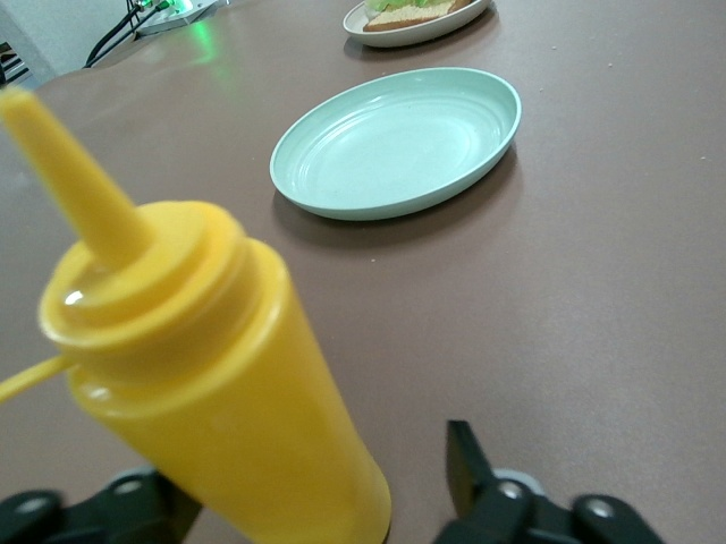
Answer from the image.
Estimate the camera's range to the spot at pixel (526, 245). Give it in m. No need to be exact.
0.26 m

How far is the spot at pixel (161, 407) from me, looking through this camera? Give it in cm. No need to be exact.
8 cm

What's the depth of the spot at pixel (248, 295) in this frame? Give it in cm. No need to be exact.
8 cm

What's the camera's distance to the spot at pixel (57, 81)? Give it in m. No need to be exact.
0.94 m

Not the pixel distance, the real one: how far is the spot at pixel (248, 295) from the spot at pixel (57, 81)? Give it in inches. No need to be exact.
46 in

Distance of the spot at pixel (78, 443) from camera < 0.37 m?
yes

